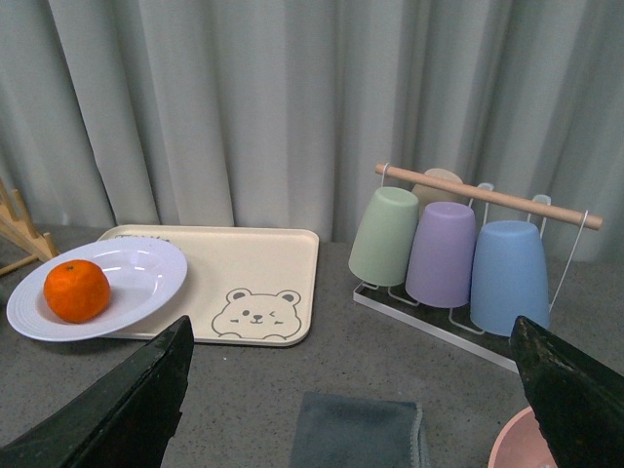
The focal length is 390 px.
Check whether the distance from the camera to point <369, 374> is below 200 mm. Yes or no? no
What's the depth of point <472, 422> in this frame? Roughly 38.3 cm from the viewpoint.
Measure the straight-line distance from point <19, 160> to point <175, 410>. My estimate is 79.5 cm.
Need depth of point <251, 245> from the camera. 66.6 cm or so.
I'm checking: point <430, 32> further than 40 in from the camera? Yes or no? no
